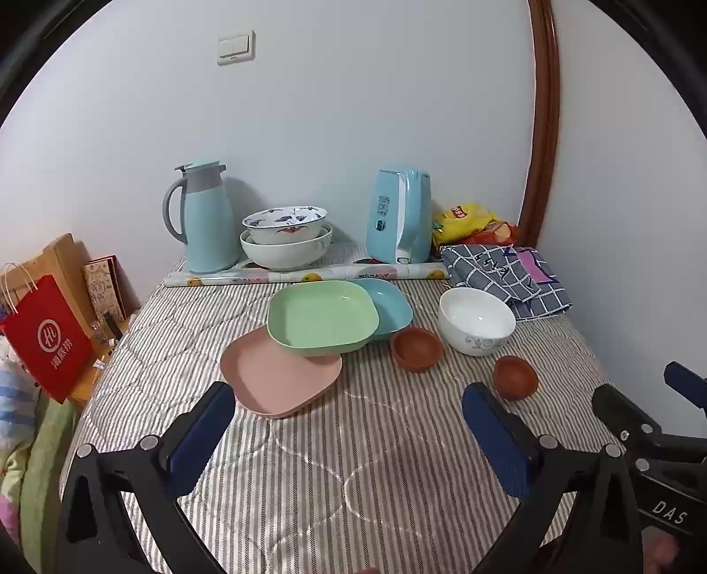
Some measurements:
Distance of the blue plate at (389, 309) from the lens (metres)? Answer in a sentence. From where the picture was taken, the blue plate at (389, 309) is about 0.451 m away.
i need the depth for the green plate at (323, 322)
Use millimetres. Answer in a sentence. In this image, the depth of the green plate at (323, 322) is roughly 380 mm.
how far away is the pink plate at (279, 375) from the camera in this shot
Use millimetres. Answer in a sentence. In camera coordinates, the pink plate at (279, 375) has a depth of 341 mm.
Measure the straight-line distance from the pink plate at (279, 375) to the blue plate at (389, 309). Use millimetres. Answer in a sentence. A straight line from the pink plate at (279, 375) to the blue plate at (389, 309) would be 212 mm long.
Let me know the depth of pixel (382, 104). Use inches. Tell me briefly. The camera is separated from pixel (382, 104) by 19.7 in.
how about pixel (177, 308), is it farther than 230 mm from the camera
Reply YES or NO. YES
